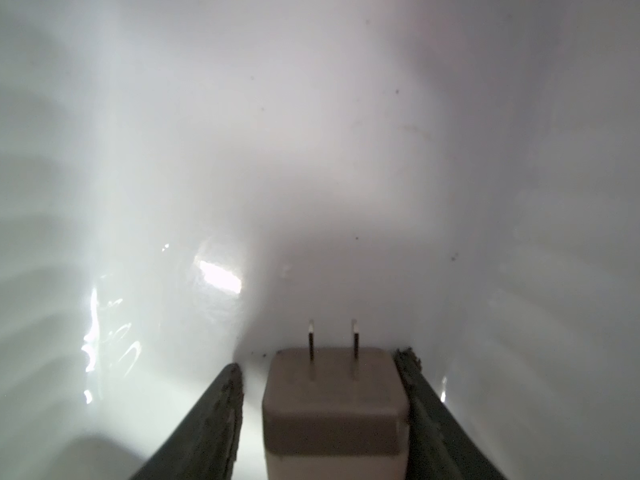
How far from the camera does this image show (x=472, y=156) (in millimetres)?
86

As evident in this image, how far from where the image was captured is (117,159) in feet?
0.26

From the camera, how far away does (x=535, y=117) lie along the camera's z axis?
0.273 ft

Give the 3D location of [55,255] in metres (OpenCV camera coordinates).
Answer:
(-0.080, 0.004, 0.080)

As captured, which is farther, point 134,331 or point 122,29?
point 134,331

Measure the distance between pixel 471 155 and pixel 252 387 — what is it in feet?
0.35

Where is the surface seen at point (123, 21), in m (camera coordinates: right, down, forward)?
(-0.054, -0.056, 0.072)

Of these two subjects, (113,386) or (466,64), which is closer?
(466,64)

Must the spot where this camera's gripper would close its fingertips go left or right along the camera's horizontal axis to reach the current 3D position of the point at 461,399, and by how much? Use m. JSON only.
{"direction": "right", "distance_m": 0.056}

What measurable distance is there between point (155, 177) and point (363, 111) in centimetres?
6.7

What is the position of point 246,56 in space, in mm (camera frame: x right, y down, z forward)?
(-21, -49, 76)

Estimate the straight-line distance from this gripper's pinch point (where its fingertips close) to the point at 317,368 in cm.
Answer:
1.3

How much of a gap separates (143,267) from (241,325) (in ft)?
0.12

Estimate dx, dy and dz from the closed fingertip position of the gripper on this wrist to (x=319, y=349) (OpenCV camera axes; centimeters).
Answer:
(0.1, -1.2, 0.2)

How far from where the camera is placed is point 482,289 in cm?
9.6

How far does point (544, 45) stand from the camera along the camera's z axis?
0.258ft

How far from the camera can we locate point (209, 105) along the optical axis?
3.07 inches

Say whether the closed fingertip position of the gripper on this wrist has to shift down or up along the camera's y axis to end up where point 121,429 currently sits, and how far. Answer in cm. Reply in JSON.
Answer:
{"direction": "down", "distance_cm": 2.1}

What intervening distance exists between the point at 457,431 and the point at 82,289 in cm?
12.2

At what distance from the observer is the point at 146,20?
7.2 cm

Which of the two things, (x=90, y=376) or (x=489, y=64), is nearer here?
(x=489, y=64)

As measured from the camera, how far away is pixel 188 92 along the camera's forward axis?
0.08 metres

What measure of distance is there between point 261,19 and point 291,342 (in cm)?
9.6

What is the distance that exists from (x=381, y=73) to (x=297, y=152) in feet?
0.11

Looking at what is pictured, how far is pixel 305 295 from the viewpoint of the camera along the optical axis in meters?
0.09
